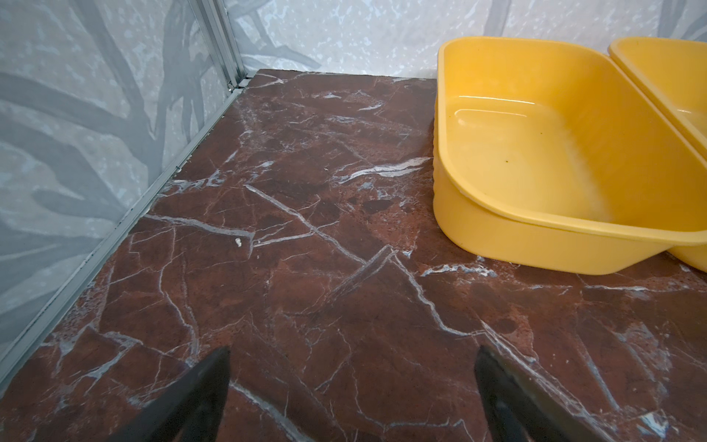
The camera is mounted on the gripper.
Prompt: Which of these is closer to the viewer: the surface at 215,228 or the yellow tub at 536,153?
Response: the surface at 215,228

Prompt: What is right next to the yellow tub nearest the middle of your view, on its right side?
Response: Another yellow tub is right next to it.

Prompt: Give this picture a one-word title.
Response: Tubs

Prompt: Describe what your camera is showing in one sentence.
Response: Two empty yellow plastic tubs sit on a dark reddish-brown marble-patterned surface, with grey and white patterned panels behind and to the left, and two dark gripper fingers at the bottom edge.

